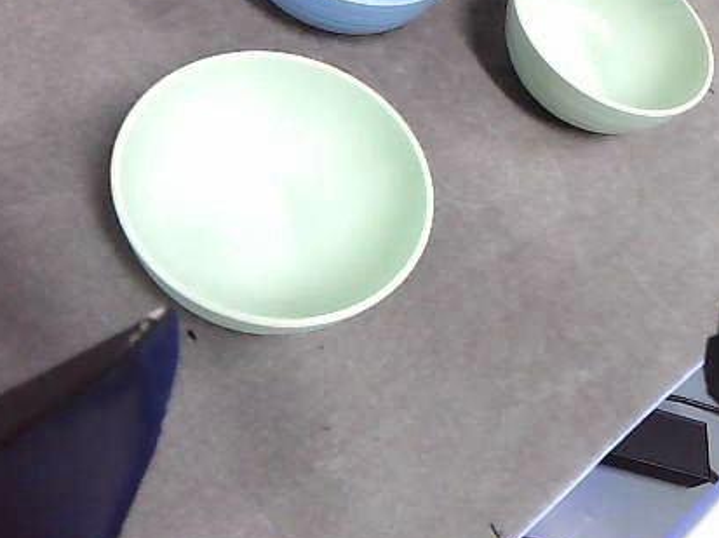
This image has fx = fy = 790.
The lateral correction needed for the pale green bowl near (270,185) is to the left.
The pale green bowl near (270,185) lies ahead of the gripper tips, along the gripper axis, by 25 centimeters.
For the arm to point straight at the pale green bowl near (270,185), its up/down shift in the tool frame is 7 centimeters down.
